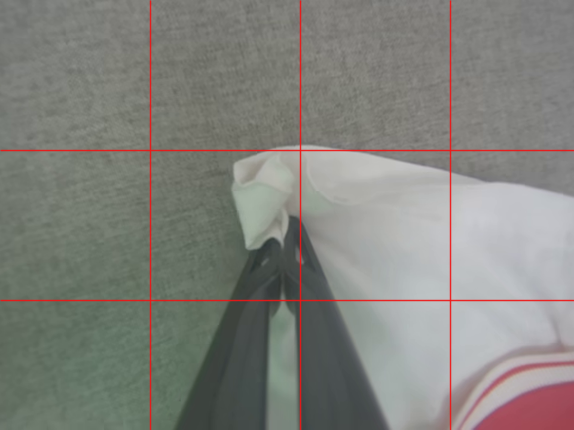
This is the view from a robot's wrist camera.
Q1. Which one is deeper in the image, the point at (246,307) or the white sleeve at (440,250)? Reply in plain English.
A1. The white sleeve at (440,250), it's more distant.

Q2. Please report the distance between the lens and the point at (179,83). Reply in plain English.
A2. Depth: 0.09 metres.

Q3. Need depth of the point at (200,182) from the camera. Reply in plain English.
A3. Close to 0.09 metres.

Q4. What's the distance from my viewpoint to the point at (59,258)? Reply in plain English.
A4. Around 0.09 metres.

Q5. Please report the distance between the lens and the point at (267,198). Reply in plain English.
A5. Its depth is about 0.09 metres.

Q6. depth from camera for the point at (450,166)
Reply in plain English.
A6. I'd say 0.11 metres.

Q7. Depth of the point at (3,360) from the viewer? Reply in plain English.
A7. The point at (3,360) sits about 0.09 metres away.

